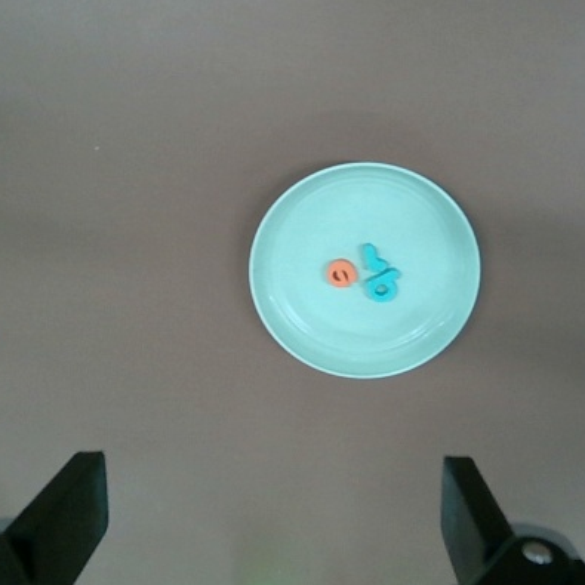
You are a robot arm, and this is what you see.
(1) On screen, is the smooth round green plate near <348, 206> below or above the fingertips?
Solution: above
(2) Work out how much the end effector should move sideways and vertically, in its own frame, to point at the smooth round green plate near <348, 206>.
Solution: 4.1cm right; 6.7cm up
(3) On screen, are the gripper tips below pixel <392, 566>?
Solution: no
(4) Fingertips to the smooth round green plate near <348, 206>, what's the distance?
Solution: 35.2cm
